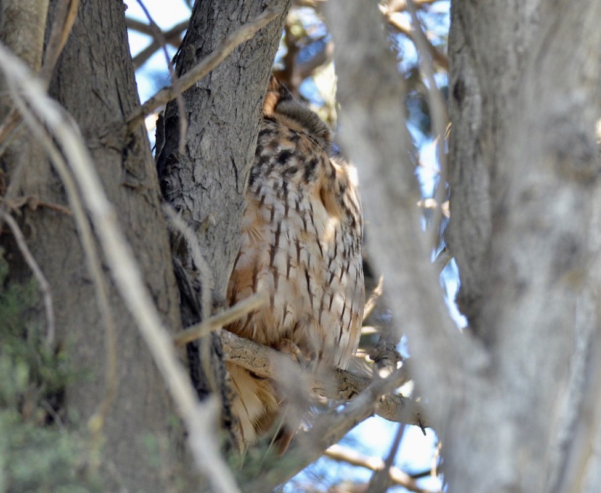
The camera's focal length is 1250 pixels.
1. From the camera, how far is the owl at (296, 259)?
1217 mm
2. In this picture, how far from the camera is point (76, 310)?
830 mm
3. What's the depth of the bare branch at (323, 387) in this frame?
1141 mm
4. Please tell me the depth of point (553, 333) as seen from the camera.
700 mm
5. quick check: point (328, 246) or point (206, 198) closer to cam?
point (206, 198)
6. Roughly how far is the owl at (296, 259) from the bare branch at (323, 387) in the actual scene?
142 mm
